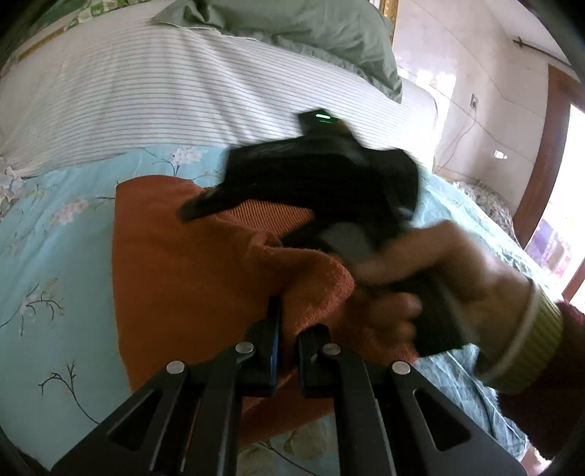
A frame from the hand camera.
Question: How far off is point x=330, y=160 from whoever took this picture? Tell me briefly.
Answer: The depth is 9.6 centimetres.

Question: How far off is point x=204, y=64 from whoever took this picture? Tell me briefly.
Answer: The depth is 30.9 centimetres.

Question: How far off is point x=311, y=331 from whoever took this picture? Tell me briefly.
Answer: The depth is 9.2 centimetres.

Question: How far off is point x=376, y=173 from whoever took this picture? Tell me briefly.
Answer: The depth is 9.5 centimetres.

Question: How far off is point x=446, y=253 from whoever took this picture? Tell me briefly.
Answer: The depth is 8.6 centimetres.

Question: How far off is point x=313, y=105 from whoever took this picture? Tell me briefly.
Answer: The depth is 44.8 centimetres.

